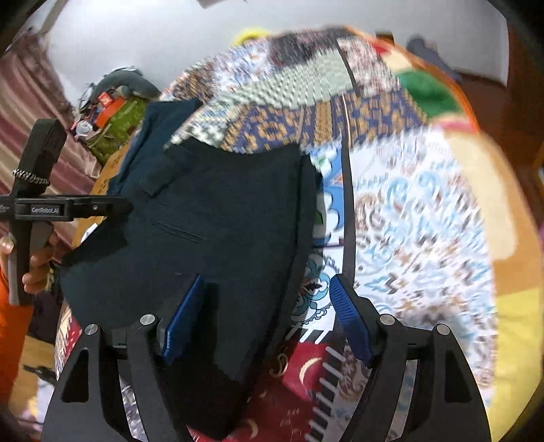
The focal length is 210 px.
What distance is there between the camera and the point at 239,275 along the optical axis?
131 mm

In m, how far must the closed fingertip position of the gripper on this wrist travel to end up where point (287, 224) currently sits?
0.041

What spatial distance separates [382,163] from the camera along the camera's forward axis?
0.154 m

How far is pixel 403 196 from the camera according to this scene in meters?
0.130

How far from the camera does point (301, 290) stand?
0.456 feet

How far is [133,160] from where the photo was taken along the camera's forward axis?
447mm

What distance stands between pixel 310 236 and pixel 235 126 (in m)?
0.232

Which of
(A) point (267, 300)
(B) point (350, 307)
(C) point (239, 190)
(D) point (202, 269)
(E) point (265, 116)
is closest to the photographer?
(B) point (350, 307)

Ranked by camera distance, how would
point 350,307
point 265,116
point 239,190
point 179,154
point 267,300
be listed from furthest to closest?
point 265,116 → point 179,154 → point 239,190 → point 267,300 → point 350,307

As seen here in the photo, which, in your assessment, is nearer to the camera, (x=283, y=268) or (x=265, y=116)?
(x=283, y=268)

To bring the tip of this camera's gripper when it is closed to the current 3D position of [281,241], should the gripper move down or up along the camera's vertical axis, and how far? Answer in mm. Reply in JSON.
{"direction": "up", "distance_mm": 26}

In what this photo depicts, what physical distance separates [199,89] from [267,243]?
0.638 meters

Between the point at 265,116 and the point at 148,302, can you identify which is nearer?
the point at 148,302

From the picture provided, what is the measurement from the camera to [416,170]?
0.426ft

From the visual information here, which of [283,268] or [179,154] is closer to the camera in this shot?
[283,268]

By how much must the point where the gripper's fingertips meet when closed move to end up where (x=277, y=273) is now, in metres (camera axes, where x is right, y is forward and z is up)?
(0.005, -0.005, 0.008)

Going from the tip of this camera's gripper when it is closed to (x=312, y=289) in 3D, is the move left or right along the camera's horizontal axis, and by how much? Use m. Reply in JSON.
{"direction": "right", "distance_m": 0.029}

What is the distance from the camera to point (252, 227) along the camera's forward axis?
0.151 metres

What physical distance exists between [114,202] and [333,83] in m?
0.370

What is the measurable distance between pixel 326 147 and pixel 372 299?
0.565 feet

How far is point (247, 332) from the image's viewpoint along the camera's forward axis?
107 mm

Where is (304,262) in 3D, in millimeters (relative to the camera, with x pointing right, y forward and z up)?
(24, 131, -24)

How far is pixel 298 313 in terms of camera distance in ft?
0.418

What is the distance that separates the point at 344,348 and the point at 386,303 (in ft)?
0.116

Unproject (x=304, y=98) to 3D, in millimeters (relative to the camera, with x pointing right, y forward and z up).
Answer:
(65, 316, 223)

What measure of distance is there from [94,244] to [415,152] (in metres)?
0.317

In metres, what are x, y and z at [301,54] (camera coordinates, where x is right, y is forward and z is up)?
(0.083, 0.384, 0.419)
